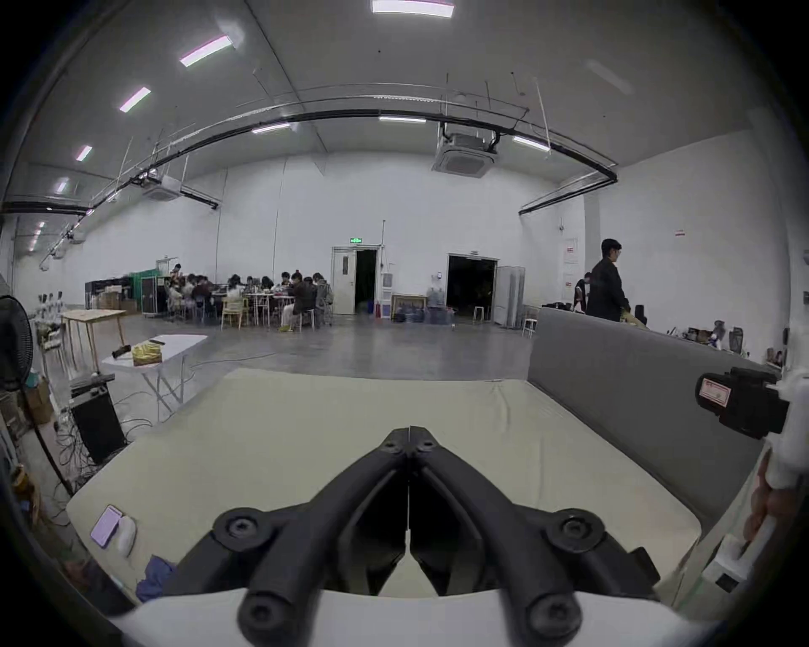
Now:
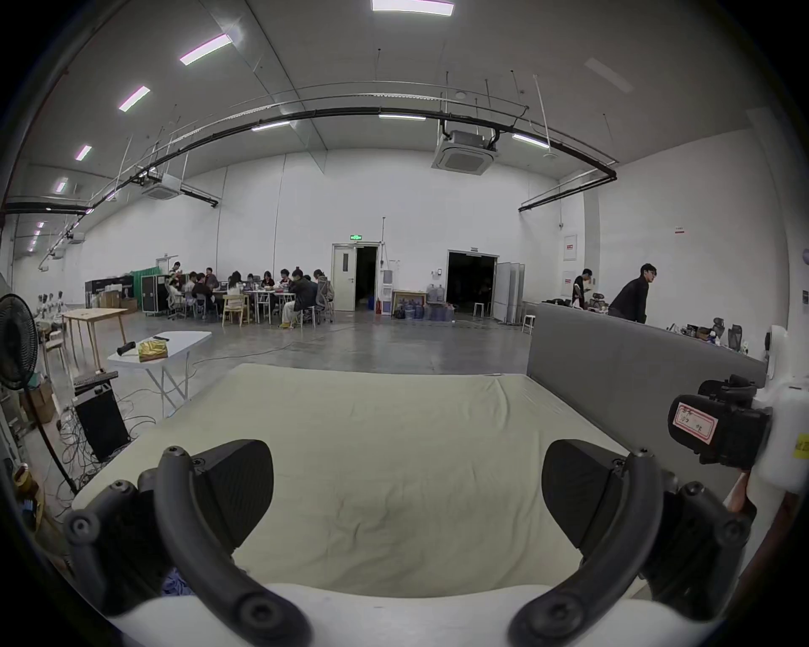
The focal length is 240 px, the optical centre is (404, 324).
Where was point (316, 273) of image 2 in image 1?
[316, 276]
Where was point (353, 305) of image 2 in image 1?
[352, 308]
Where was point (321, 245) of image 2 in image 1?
[321, 248]
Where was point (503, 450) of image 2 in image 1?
[504, 460]
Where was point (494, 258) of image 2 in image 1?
[494, 261]
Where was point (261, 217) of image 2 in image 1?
[261, 220]
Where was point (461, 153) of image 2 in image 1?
[461, 156]
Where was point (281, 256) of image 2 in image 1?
[281, 259]
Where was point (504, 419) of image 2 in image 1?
[504, 427]
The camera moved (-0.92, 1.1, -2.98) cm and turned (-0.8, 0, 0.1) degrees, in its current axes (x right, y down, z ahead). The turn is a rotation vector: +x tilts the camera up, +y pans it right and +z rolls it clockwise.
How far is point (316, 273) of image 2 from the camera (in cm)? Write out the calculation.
In image 1: (316, 276)
Lens distortion: small
Corrected for the turn = (316, 276) rotated by (0.8, 0, -0.1) degrees = (316, 273)
Disparity in x = 316 - 316 = 0 px, too small to triangulate
Depth ≈ 539.1 cm
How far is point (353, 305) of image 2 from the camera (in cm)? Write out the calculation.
In image 1: (352, 308)
Lens distortion: small
Corrected for the turn = (352, 308) rotated by (0.8, 0, -0.1) degrees = (352, 305)
Disparity in x = 352 - 353 = -1 px, too small to triangulate
Depth ≈ 723.3 cm
